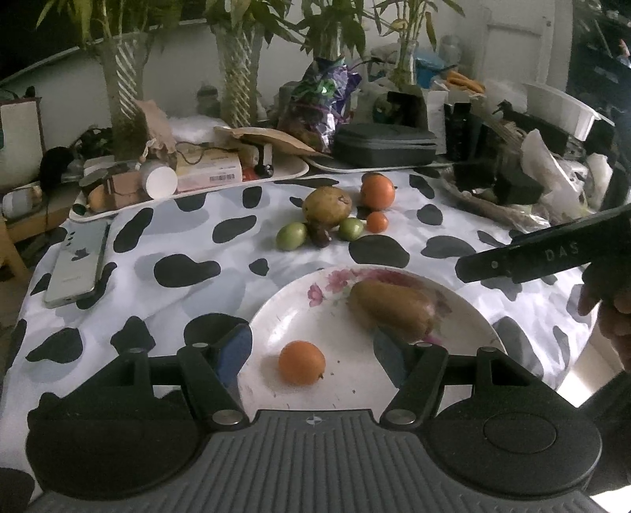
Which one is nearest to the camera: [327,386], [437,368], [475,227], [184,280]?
[437,368]

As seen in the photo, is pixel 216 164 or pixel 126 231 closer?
pixel 126 231

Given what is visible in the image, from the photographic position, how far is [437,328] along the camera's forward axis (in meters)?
0.239

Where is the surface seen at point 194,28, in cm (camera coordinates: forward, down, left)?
(70.3, -80.3, 40.7)

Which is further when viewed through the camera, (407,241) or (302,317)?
(407,241)

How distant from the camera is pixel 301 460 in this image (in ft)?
0.156

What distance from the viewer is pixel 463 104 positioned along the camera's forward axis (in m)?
0.539

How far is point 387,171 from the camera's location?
534 millimetres

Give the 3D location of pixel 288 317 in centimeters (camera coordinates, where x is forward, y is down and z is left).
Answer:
(23.2, 4.4, 2.0)

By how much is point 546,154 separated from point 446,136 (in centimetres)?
25.5

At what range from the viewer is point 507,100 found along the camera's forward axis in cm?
64.0

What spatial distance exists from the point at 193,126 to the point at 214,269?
0.358 meters

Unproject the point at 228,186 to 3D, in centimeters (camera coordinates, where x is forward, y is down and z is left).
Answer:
(42.5, -11.6, 13.0)

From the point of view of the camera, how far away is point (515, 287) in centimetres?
28.8

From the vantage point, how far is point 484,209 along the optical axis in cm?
42.0

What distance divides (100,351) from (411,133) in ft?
1.955

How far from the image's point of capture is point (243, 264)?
0.997 ft

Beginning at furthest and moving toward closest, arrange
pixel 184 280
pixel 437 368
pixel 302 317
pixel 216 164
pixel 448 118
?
pixel 448 118 > pixel 216 164 > pixel 184 280 > pixel 302 317 > pixel 437 368

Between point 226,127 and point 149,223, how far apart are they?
0.273 metres

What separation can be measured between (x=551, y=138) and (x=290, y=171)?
638 mm

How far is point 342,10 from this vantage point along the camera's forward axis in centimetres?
45.5

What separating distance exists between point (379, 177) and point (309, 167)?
0.556ft

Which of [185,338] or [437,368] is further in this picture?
[185,338]
